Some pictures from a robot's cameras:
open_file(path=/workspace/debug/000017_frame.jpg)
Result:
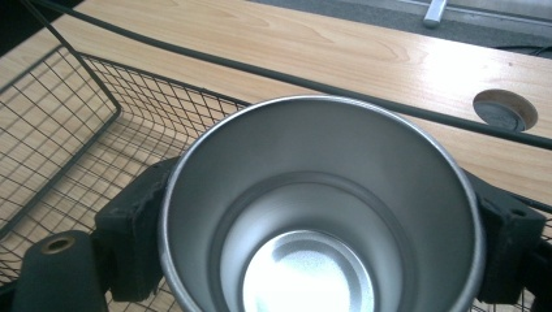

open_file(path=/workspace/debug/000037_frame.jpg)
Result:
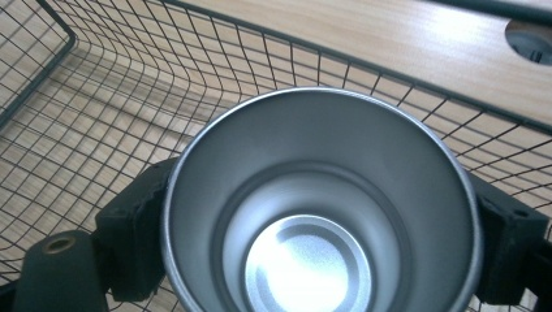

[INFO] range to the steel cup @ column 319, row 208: 5 inches
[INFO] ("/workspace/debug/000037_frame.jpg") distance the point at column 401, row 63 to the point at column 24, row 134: 11 inches
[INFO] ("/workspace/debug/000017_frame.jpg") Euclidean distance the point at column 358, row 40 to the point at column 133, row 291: 13 inches
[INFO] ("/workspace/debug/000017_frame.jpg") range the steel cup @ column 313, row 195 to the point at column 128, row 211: 3 inches
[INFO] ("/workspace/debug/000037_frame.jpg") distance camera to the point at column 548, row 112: 7 inches
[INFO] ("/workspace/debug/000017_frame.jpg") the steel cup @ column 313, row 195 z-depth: 4 inches
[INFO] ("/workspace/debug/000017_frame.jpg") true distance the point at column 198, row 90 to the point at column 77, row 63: 10 inches
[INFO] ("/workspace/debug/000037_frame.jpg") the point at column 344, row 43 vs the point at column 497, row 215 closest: the point at column 497, row 215
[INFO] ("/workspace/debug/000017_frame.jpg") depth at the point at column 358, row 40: 13 inches
